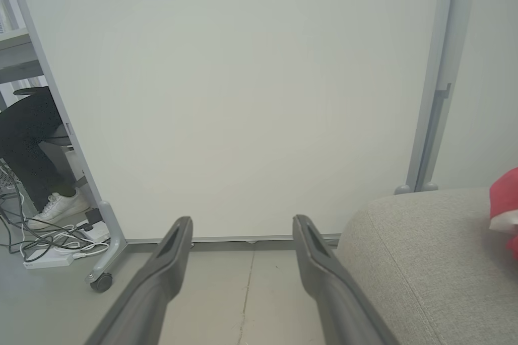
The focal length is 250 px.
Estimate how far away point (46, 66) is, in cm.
62.8
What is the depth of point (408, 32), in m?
0.520
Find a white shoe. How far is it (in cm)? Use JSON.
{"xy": [63, 207], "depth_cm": 122.0}
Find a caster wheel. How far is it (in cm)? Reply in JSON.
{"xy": [101, 285], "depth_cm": 73.4}
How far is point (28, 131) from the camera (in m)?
1.071
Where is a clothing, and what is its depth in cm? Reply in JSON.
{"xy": [25, 124], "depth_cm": 105.5}
